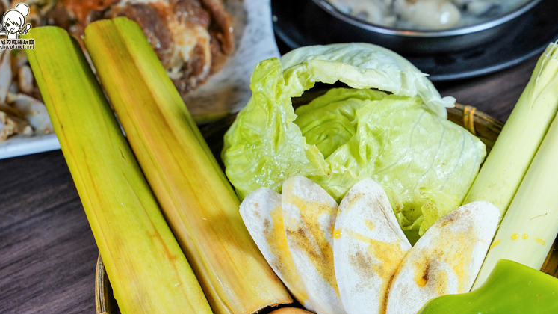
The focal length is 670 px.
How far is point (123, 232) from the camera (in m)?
0.30
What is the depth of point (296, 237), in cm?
28.7
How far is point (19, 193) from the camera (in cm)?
39.5
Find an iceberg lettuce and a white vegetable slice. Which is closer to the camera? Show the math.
Iceberg lettuce: at (354, 133), depth ≈ 32.9 cm
White vegetable slice: at (367, 252), depth ≈ 28.4 cm
Comparison: 28.4 < 32.9
Closer to the camera: white vegetable slice
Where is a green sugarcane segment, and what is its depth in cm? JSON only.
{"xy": [123, 214], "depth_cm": 30.3}
